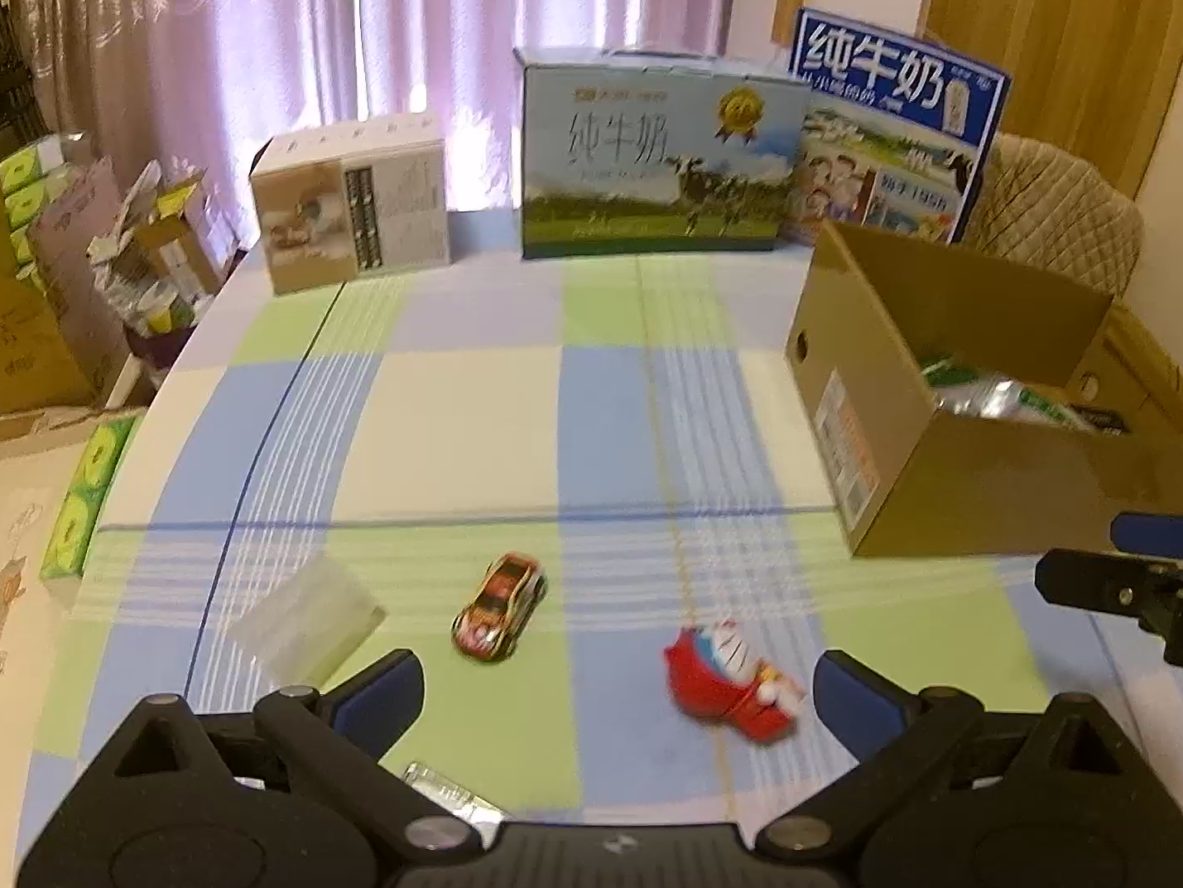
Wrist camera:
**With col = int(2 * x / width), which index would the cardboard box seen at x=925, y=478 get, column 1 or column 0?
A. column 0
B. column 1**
B. column 1

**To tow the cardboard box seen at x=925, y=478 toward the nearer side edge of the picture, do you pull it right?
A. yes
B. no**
A. yes

